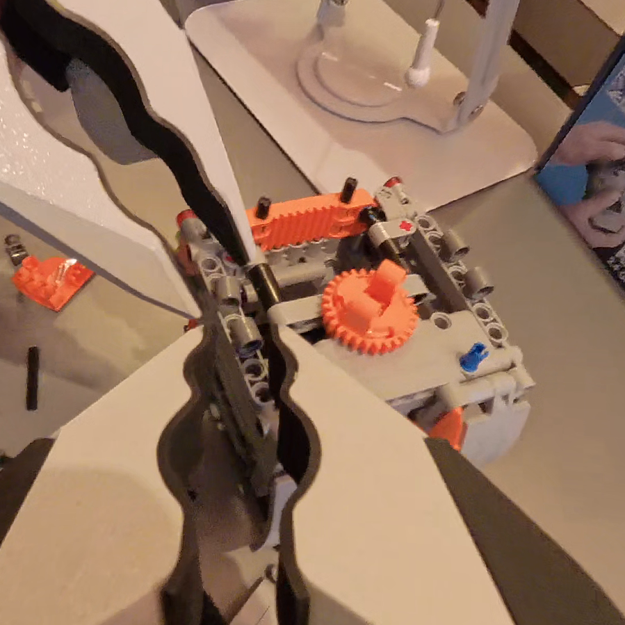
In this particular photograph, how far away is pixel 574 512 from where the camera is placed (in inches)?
10.44

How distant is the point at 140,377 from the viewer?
10.5 cm

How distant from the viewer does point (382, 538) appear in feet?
0.246

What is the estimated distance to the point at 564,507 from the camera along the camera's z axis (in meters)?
0.265

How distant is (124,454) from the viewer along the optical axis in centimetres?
8.4

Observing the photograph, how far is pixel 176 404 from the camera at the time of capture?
0.098 m

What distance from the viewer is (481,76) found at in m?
0.363

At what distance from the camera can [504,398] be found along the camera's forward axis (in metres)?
0.176

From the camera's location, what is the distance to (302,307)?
6.74 inches
